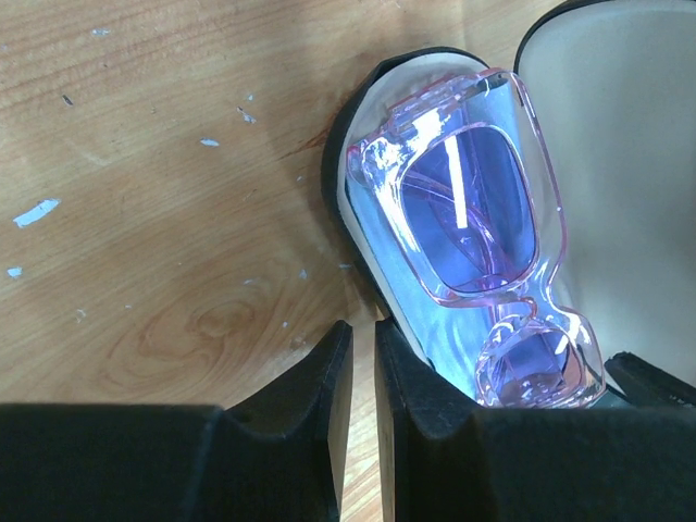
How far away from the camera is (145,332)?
117 millimetres

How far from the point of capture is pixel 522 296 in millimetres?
141

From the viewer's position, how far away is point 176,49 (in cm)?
9.9

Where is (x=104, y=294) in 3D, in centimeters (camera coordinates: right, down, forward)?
(-5.6, 0.8, 10.9)

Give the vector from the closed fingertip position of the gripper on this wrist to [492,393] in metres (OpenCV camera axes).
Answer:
(0.045, 0.024, 0.007)

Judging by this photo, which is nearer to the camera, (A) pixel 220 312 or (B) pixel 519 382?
(A) pixel 220 312

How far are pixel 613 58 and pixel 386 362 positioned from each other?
8.6cm

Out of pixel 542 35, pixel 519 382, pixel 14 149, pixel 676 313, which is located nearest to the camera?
pixel 14 149

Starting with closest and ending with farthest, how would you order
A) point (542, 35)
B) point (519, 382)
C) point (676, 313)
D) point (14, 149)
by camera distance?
point (14, 149) < point (542, 35) < point (676, 313) < point (519, 382)

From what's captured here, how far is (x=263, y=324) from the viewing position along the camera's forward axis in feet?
0.445

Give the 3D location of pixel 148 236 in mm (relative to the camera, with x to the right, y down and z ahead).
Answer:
(-46, -6, 110)

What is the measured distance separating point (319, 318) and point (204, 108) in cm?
6.9

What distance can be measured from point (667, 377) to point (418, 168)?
0.085 meters

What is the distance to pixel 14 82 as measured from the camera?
3.43 inches

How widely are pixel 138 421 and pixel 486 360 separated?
0.440 feet

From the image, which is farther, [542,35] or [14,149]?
[542,35]

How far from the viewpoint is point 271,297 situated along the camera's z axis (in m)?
0.134

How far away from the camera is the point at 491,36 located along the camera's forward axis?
144 millimetres

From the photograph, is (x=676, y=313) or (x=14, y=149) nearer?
(x=14, y=149)

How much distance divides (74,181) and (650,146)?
13.1cm

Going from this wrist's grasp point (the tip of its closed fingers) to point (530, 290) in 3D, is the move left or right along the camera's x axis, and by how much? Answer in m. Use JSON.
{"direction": "right", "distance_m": 0.052}

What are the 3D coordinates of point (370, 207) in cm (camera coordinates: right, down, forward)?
(0.6, -1.3, 11.6)

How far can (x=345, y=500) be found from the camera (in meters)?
0.187

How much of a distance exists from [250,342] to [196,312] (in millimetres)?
20

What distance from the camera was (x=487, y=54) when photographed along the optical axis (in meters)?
0.146

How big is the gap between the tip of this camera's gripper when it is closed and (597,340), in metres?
0.085

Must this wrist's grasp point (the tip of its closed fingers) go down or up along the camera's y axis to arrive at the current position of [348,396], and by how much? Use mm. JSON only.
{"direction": "down", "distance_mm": 25}
